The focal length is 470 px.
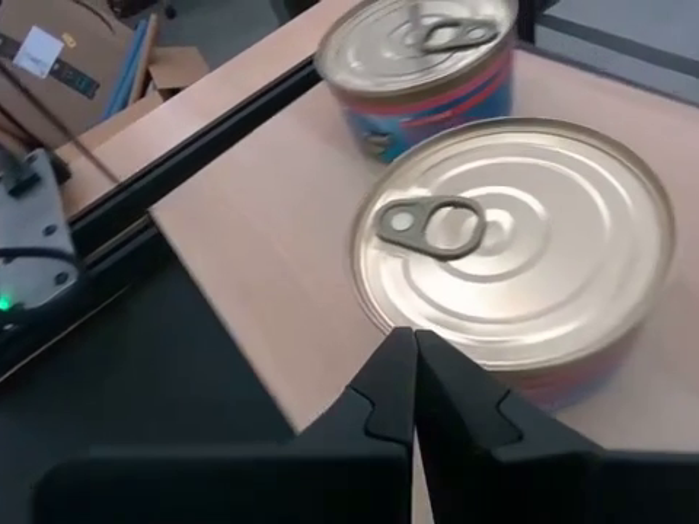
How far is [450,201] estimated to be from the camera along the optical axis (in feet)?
0.52

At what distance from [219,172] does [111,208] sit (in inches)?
4.32

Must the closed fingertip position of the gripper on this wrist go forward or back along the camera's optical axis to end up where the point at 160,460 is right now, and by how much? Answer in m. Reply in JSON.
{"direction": "back", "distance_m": 0.074}

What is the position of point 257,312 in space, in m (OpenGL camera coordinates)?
(-0.037, -0.020, -0.190)

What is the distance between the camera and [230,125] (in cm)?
33.8

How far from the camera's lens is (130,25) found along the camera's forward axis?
209.9 centimetres

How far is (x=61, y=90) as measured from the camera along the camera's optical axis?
1883 millimetres

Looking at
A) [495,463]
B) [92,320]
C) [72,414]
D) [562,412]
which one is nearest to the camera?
[495,463]

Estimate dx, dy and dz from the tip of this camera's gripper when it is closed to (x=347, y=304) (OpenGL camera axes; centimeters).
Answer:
(-1.5, 0.3, -6.9)

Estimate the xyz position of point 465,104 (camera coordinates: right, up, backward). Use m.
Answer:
(0.047, 0.064, -0.190)

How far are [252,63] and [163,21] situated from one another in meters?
3.07

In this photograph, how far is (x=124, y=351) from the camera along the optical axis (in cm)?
26.5

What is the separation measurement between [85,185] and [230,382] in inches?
9.97

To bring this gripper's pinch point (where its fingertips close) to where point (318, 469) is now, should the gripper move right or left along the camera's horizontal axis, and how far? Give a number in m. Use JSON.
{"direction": "left", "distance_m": 0.017}

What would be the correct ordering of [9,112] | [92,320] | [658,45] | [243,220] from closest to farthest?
[243,220] → [92,320] → [658,45] → [9,112]

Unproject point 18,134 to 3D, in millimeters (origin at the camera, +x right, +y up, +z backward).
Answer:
(-1251, 482, -1825)

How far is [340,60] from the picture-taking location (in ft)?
0.68

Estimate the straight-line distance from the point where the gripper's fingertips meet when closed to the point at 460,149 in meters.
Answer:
0.09

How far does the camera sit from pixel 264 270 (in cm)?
20.2

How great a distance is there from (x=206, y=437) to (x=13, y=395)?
13.7 centimetres

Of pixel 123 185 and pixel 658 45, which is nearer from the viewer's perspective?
pixel 123 185

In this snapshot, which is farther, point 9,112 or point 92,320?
point 9,112

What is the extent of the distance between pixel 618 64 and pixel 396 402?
1838 millimetres

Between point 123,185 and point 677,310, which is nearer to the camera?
point 677,310

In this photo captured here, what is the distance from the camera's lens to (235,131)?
341 millimetres

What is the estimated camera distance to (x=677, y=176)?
16.9 centimetres

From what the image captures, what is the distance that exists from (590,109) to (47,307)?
1.002ft
